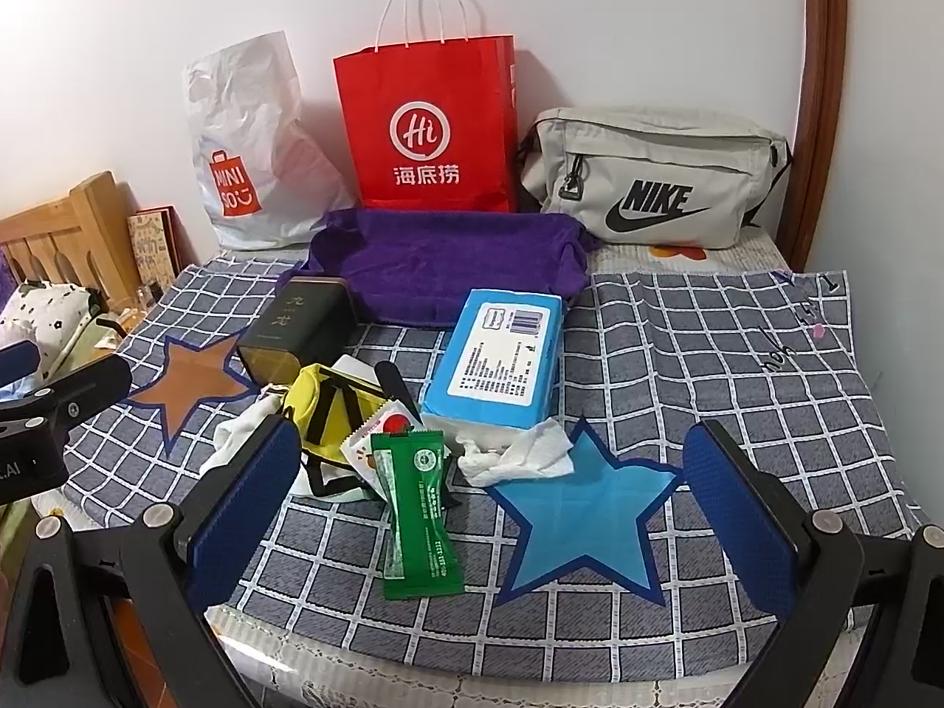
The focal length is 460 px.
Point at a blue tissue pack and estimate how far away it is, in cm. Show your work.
Location: (496, 373)
Edges: (447, 348), (556, 365)
Apparent span = sqrt((556 - 447)**2 + (365 - 348)**2) = 110 px
Physical span ~ 9.2 cm
Distance from the camera = focal length * physical span / apparent span = 460 * 9.2 / 110 = 38.5 cm
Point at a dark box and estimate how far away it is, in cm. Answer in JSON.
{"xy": [307, 325], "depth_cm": 40.8}
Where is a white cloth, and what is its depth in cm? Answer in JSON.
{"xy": [537, 452], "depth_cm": 30.8}
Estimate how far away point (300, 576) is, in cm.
26.4
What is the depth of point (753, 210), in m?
0.649
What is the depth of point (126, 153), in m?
0.782
